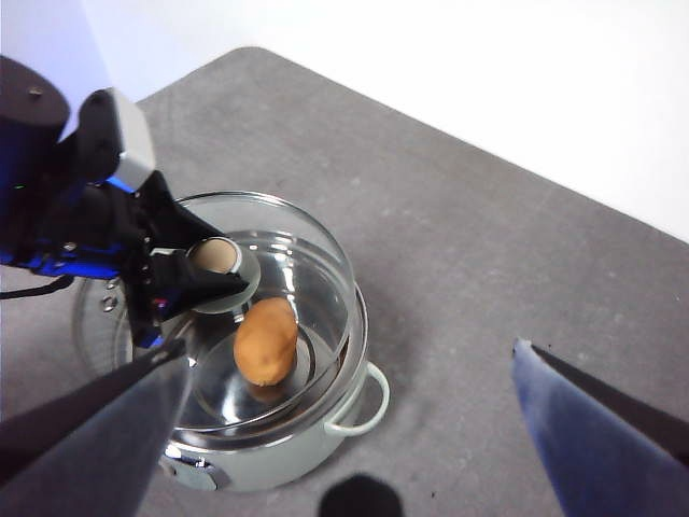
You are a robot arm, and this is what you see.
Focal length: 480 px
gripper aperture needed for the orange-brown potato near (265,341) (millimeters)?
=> 61 millimeters.
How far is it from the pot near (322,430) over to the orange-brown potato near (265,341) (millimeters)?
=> 108 millimeters.
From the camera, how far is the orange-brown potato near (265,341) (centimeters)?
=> 48.3 centimeters.
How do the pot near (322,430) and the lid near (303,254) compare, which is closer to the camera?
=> The pot.
